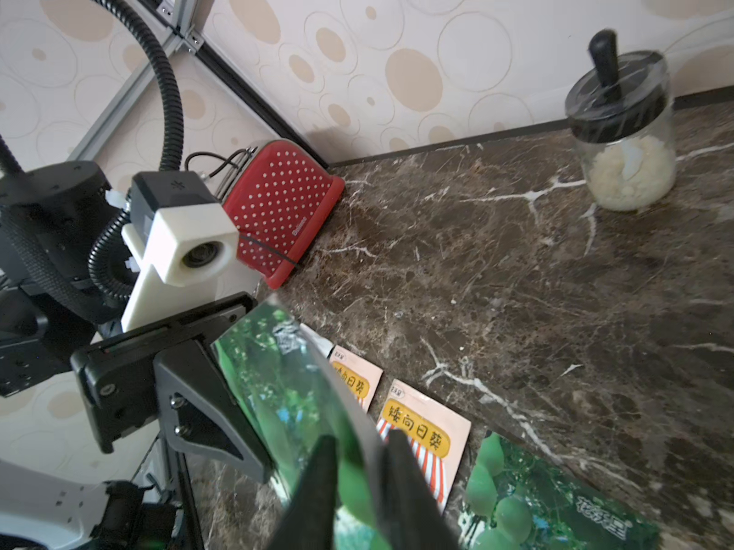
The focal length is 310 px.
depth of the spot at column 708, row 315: 227 mm
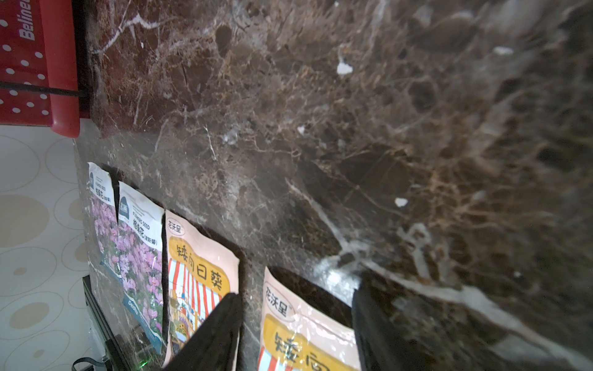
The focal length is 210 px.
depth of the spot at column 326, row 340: 105 mm
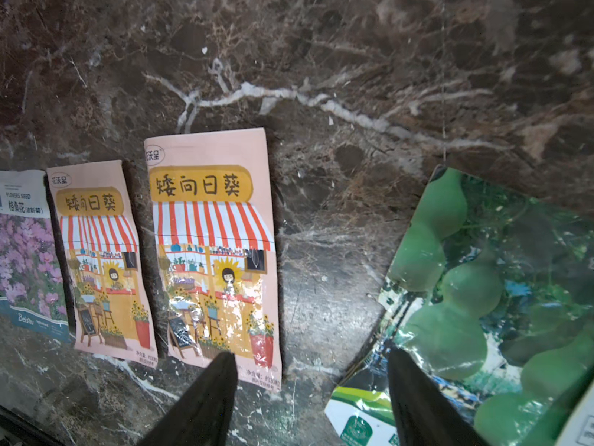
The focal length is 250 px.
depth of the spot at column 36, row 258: 269 mm
